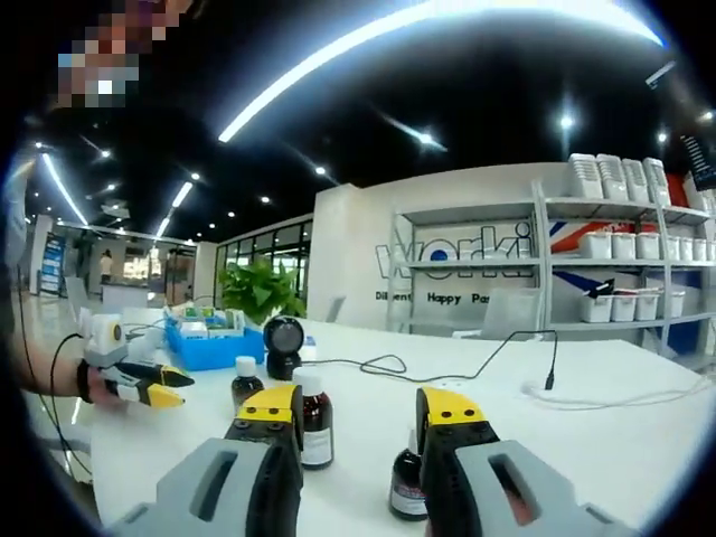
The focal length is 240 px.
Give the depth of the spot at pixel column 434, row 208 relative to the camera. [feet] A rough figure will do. 8 ft.
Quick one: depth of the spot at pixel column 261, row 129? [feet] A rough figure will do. 7 ft.
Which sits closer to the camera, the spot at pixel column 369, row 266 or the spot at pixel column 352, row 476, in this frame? The spot at pixel column 352, row 476.
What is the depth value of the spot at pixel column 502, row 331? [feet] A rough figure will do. 5 ft.
